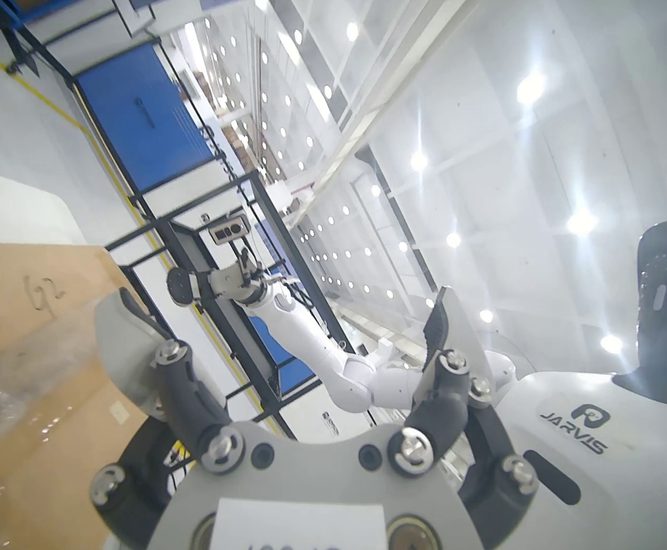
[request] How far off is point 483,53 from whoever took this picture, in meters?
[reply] Around 3.480 meters.
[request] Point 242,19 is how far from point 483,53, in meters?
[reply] Roughly 3.841 meters.
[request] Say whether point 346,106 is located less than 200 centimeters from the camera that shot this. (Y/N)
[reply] N
